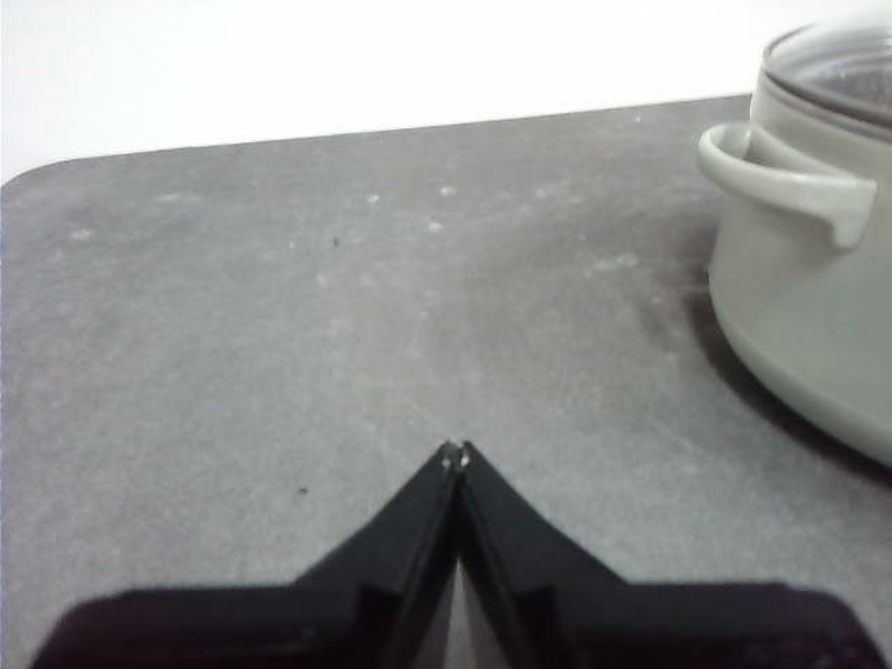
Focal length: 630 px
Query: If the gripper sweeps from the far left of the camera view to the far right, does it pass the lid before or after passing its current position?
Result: after
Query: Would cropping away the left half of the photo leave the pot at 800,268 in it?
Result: yes
